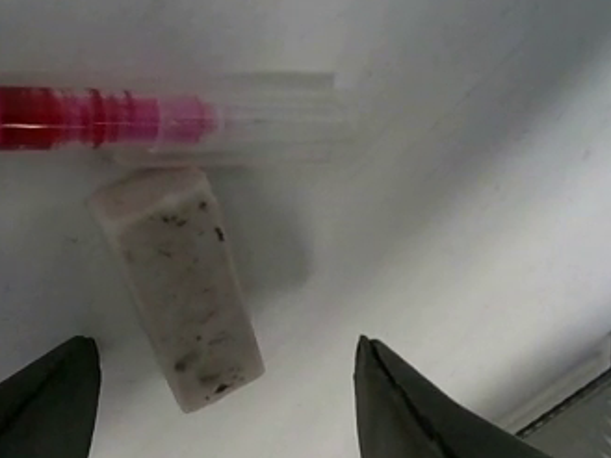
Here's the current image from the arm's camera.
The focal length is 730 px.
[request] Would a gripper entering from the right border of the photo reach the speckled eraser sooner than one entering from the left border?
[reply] no
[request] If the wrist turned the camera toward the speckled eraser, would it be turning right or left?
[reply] left
